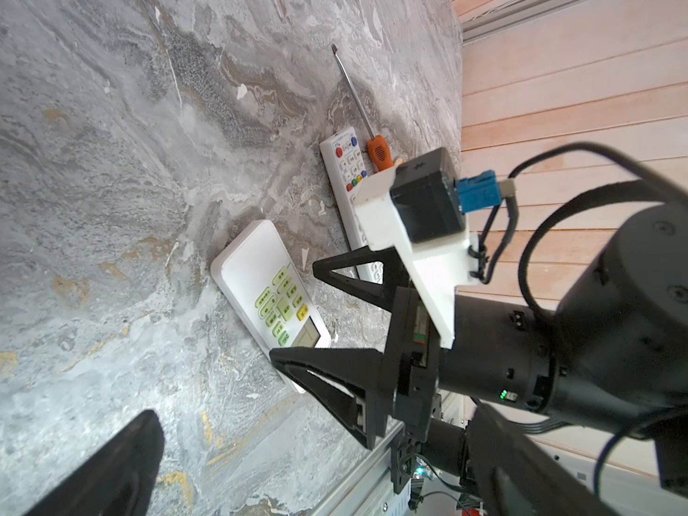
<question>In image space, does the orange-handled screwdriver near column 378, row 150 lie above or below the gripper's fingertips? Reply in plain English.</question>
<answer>The orange-handled screwdriver near column 378, row 150 appears above the gripper's fingertips in the picture.</answer>
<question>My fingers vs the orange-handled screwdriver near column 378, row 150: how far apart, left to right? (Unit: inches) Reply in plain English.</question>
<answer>Centering the tool tip on the orange-handled screwdriver near column 378, row 150 calls for a sideways translation of 3.0 inches right.</answer>
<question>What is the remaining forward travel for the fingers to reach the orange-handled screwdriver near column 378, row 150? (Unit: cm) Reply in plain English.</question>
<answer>The remaining forward travel before the fingers are even with the orange-handled screwdriver near column 378, row 150 is 30.1 centimetres.</answer>
